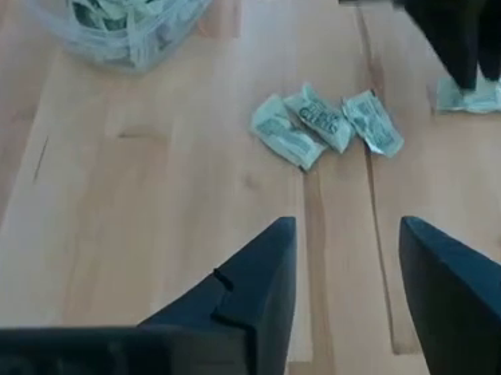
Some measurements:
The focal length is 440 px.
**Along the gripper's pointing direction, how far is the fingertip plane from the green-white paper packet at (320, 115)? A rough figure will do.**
Approximately 0.20 m.

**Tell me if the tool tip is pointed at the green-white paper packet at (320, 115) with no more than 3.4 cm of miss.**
yes

